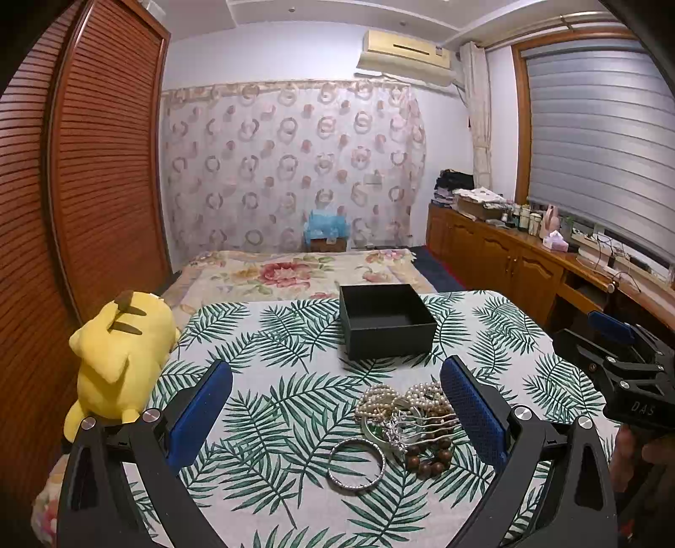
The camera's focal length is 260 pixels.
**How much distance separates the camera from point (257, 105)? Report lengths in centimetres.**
167.6 centimetres

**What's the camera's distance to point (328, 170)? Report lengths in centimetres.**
205.5 centimetres

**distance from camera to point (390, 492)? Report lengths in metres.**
0.187 metres

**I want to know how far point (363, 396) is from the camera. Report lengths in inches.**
11.8 inches

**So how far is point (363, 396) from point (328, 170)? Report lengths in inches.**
82.1 inches

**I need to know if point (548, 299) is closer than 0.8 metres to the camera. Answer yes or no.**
No

